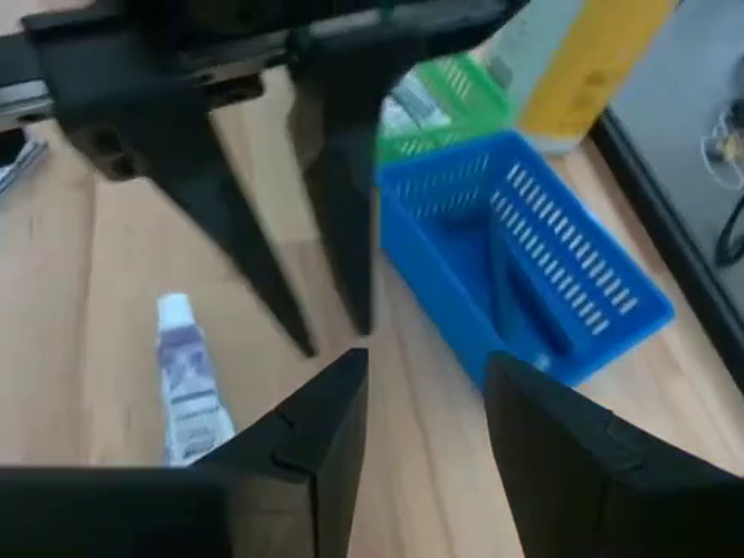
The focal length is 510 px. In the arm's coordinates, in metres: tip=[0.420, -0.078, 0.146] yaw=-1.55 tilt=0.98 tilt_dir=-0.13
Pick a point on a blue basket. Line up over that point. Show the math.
Blue basket: pixel (478, 196)
Spot straight below the gripper: (338, 506)
Offset right in the picture ≈ 0.081 m
Offset up in the picture ≈ 0.199 m
Picture right, in the arm's axes = (cos(yaw), sin(yaw)) = (cos(-1.55), sin(-1.55)) = (0.021, -1.000)
Picture up, in the arm's axes = (-sin(yaw), cos(yaw)) = (1.000, 0.021)
Move = offset right × picture right + offset up × picture up = 0.081 × (0.021, -1.000) + 0.199 × (1.000, 0.021) = (0.201, -0.077) m
Target = tip + move = (0.420, -0.078) + (0.201, -0.077) = (0.621, -0.155) m
Length of the move = √(0.201² + (-0.077)²) = 0.215 m
Lined up before the move (within 0.02 m)? 0.215 ≥ 0.02, so no
